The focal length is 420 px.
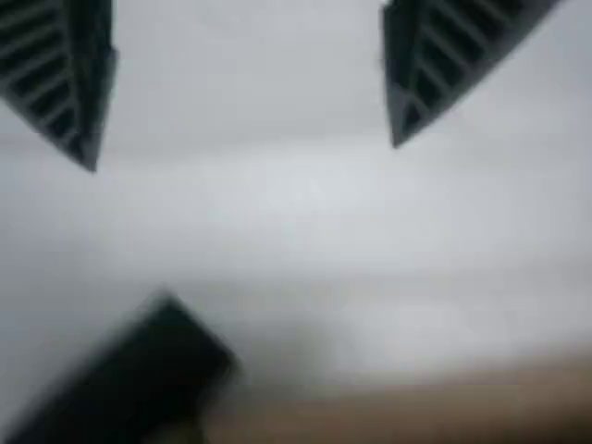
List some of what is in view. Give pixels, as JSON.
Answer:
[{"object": "black sleeve", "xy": [139, 379]}]

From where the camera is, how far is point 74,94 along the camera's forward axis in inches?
2.97
